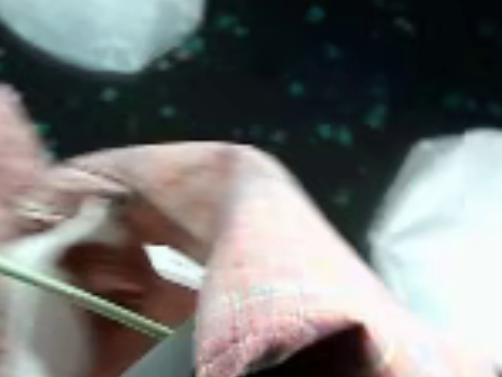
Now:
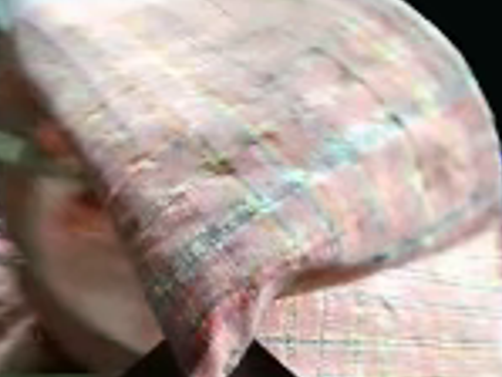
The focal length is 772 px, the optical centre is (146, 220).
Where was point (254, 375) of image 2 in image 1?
on the gripper
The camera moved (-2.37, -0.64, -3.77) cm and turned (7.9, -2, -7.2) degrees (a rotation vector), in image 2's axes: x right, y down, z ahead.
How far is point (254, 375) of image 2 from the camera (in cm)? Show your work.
Match in image 1: it moves with the camera, so can't triangulate
Depth by eye ≈ 12.8 cm
